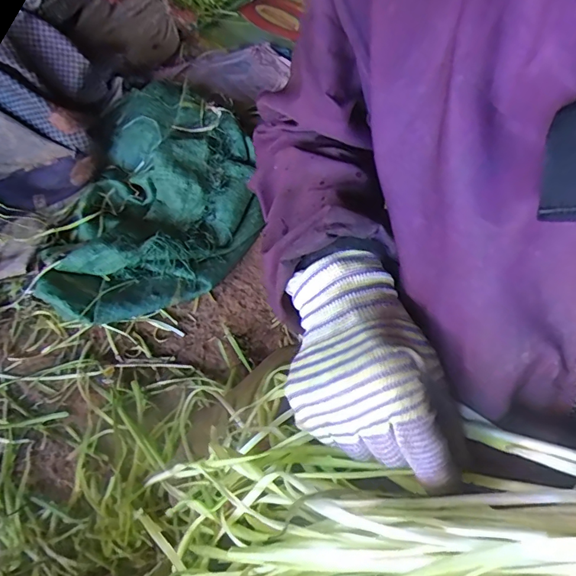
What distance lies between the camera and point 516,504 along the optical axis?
0.23 m

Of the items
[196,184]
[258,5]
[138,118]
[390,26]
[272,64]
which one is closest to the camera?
[390,26]

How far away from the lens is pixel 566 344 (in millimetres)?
248

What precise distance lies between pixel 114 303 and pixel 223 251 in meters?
0.19

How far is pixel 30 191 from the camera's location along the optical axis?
842mm

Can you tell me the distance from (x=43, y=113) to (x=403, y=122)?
784 mm

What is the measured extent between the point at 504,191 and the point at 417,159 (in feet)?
0.16

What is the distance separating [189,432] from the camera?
0.58 meters

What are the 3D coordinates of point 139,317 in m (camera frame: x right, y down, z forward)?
(-0.231, 0.047, 0.728)

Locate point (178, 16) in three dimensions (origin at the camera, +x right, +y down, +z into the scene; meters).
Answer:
(-0.260, -0.647, 1.111)

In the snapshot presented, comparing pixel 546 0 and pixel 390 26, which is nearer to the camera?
pixel 546 0

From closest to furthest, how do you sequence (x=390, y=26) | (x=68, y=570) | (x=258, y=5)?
(x=390, y=26) → (x=68, y=570) → (x=258, y=5)

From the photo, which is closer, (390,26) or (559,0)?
(559,0)

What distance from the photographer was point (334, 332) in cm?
26.9

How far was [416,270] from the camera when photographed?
26.4 centimetres

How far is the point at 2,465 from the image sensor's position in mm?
618

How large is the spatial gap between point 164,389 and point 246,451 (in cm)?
31.4

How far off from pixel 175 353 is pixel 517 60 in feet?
1.97

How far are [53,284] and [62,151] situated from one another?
27.6 cm

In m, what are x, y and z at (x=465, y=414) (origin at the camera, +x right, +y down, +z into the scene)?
(0.104, 0.074, 0.274)

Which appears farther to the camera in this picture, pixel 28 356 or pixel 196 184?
pixel 196 184

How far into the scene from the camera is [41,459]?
0.62m

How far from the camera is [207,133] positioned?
85.1 cm
